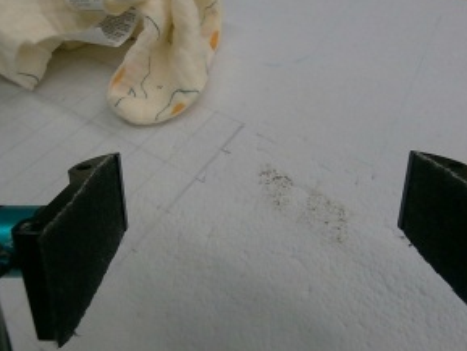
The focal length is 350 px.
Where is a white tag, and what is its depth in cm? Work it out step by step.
Position in the image: (109, 34)
Edges: (102, 23), (113, 46)
Size in the image = √((113 - 102)² + (46 - 23)²) = 25 px
Real size ≈ 1.6 cm
Distance from the camera = focal length × real size / size in the image = 350 × 1.6 / 25 = 22.4 cm
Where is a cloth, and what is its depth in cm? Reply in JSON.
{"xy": [49, 5], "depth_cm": 21.1}
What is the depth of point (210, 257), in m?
0.151
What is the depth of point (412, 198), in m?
0.095
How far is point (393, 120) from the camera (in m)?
0.211
